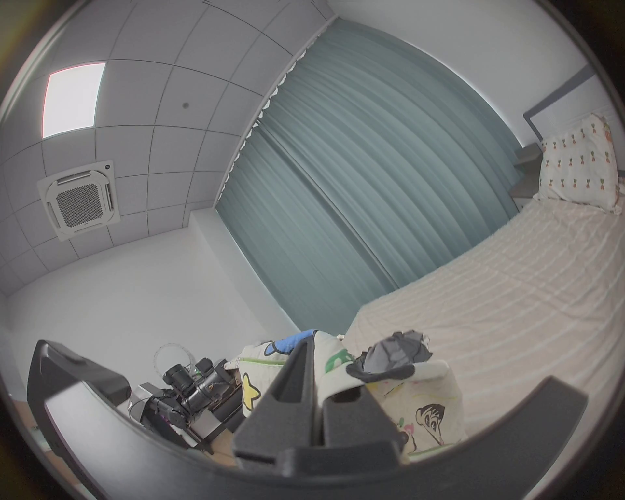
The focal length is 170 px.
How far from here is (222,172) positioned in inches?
88.74

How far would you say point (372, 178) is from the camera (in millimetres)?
1352

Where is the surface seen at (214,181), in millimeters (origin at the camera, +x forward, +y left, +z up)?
(2273, 1517, 1057)

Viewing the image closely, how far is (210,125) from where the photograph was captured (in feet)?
4.795

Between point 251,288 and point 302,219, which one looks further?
point 251,288

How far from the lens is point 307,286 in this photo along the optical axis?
6.858 ft

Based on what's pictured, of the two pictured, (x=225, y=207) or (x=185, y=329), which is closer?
(x=185, y=329)

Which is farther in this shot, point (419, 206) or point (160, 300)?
point (160, 300)

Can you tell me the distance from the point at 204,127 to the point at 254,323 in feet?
8.476

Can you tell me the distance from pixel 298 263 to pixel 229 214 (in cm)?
150.4

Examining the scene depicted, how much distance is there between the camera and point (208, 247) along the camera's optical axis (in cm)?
234.0

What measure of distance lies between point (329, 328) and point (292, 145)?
7.397 ft

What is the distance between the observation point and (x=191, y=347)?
1701mm

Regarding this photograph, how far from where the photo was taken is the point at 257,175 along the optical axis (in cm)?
202.5

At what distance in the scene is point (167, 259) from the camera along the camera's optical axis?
209.8cm

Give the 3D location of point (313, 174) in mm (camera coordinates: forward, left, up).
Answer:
(1630, -12, 761)

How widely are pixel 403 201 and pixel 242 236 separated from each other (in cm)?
224.8

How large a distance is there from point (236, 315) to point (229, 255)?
940 millimetres

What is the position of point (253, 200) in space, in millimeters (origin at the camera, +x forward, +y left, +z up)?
(2183, 802, 672)

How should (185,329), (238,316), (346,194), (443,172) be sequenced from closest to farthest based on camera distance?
(443,172) → (346,194) → (185,329) → (238,316)

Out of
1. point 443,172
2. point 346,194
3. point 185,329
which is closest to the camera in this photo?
point 443,172

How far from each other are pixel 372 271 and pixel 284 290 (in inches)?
51.26

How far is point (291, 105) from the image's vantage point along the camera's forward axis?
150.1cm
